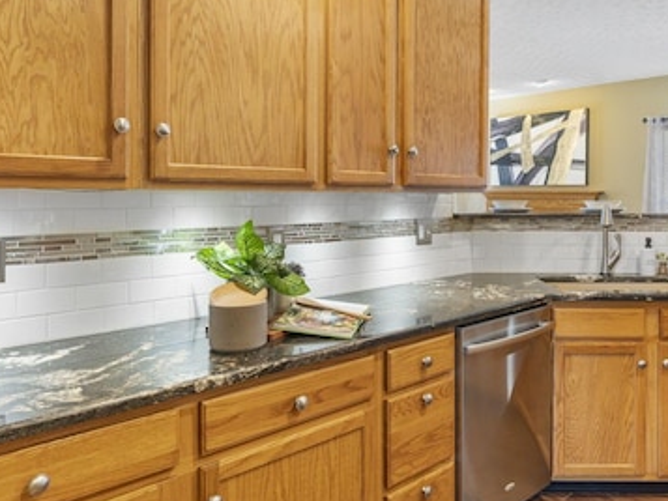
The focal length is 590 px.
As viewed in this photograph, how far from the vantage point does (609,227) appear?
2.89m

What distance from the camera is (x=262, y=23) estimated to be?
172 cm

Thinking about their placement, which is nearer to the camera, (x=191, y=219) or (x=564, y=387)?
(x=191, y=219)

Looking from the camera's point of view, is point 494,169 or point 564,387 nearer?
point 564,387

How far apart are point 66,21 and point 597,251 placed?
8.48ft

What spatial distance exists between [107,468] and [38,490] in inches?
5.0

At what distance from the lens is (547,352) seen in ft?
7.88

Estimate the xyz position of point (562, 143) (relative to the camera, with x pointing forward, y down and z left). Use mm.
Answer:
(6424, -1226, -2609)

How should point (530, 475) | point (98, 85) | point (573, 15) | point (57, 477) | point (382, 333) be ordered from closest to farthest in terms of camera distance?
point (57, 477) → point (98, 85) → point (382, 333) → point (530, 475) → point (573, 15)

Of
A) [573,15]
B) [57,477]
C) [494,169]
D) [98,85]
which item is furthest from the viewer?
[494,169]

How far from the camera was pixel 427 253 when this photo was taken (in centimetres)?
285

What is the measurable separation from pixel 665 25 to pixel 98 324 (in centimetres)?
403

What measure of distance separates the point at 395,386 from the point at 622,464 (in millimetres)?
1315

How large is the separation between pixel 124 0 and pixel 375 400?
1274 millimetres

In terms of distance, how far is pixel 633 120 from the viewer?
583 cm

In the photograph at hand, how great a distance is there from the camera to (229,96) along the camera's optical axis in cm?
167

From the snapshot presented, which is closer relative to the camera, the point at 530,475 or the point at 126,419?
the point at 126,419

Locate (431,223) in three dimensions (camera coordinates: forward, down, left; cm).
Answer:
(287, -14, -49)

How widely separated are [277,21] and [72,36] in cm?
59

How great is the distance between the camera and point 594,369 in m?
2.44

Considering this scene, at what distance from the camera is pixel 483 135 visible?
2.44 meters

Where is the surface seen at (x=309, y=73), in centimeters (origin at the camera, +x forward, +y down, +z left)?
(183, -56, 7)

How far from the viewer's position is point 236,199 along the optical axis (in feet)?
6.98
